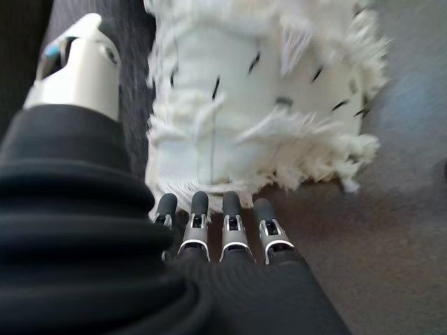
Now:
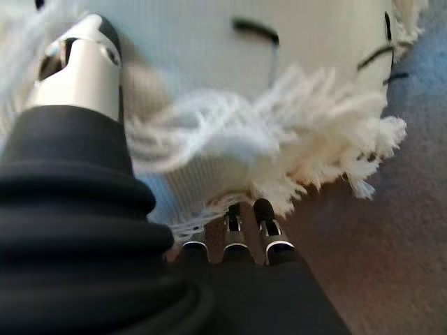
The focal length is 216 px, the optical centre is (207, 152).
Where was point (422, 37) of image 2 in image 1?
[388, 83]
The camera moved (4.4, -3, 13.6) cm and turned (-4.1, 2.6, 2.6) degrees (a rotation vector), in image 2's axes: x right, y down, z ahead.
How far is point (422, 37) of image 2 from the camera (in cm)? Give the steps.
Match in image 1: (388, 83)
Lens distortion: too large to triangulate
Depth by eye ≈ 25.8 cm
